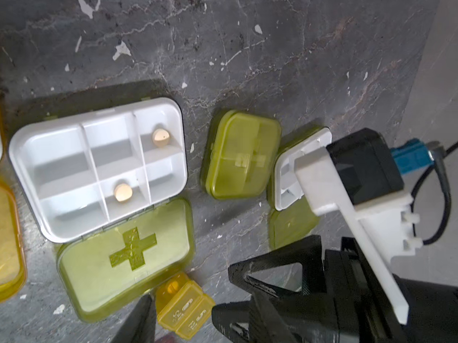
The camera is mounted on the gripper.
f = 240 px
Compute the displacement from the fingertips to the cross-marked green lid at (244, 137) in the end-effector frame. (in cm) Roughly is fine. Right by 3 cm / up by 2 cm / forward by 12 cm.
